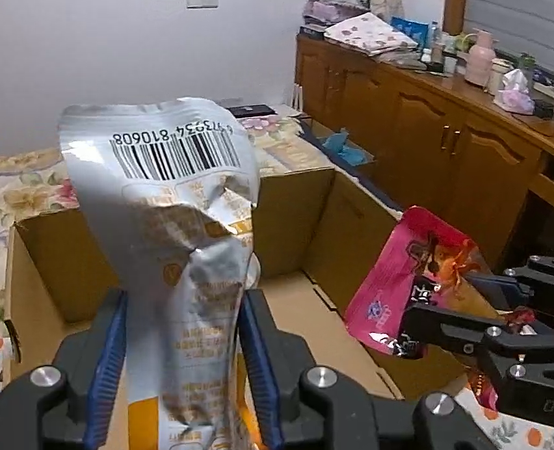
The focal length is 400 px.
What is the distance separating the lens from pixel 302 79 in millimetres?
2243

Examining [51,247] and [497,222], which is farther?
[497,222]

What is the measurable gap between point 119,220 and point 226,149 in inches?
1.57

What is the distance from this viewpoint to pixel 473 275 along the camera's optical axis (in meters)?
0.199

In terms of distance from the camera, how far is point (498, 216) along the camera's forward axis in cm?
133.4

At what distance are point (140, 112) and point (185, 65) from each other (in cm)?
205.2

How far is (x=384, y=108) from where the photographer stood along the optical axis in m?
1.745

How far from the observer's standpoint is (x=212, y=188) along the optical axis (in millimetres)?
109

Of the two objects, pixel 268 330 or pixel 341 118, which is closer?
pixel 268 330

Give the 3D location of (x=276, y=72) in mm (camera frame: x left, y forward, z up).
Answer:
(-19, 2239, 889)

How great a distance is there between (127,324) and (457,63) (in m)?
1.934

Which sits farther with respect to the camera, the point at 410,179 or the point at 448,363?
the point at 410,179

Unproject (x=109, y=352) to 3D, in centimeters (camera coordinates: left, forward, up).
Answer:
(3.8, 8.5, -3.1)

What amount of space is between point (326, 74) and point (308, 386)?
214.2cm

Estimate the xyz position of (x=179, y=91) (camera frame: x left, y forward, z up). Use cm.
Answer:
(50.8, 201.1, 71.7)

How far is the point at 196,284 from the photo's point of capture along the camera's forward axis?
103 millimetres

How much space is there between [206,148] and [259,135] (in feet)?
4.343

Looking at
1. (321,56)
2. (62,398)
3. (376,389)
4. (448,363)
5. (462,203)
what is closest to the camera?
(62,398)

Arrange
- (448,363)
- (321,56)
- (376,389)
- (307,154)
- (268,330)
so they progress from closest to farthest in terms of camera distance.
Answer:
(268,330) → (448,363) → (376,389) → (307,154) → (321,56)

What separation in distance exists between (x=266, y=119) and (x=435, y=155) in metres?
0.710

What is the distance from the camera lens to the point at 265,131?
4.729 feet

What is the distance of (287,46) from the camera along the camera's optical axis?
2174mm

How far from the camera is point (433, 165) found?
1571 mm
